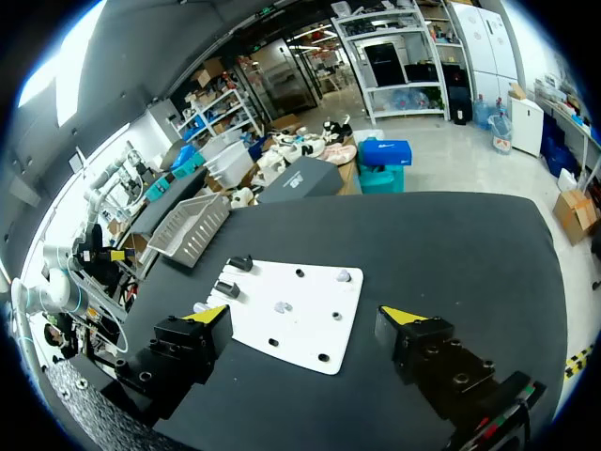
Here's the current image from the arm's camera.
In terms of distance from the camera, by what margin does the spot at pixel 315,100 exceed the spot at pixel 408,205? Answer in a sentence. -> The distance from the camera to the spot at pixel 315,100 minus the distance to the spot at pixel 408,205 comes out to 3.78 m.
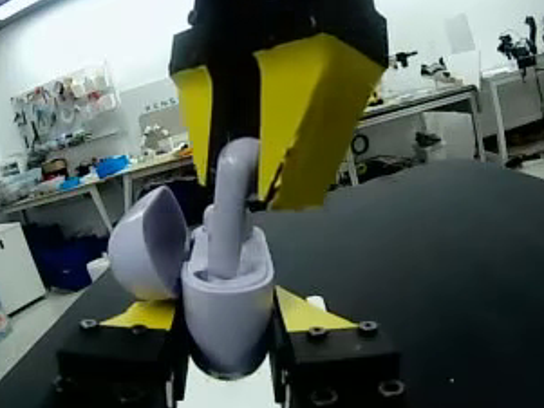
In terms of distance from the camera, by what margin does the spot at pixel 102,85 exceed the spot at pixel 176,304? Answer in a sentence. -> The distance from the camera to the spot at pixel 102,85 minus the distance to the spot at pixel 176,304 comes out to 2.89 m.
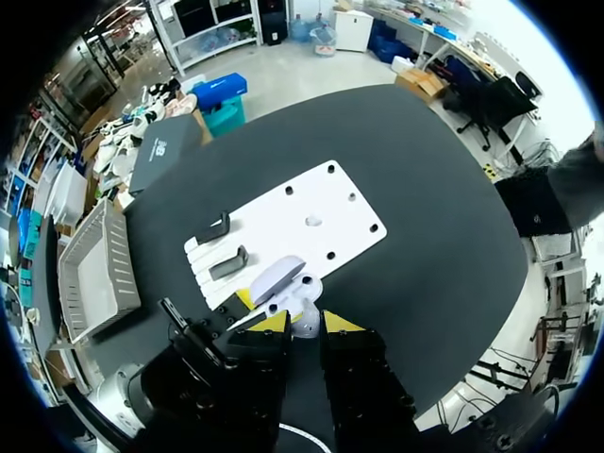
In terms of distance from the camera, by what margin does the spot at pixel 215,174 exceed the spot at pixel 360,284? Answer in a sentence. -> The distance from the camera to the spot at pixel 215,174 minus the distance to the spot at pixel 360,284 comes out to 0.05 m.
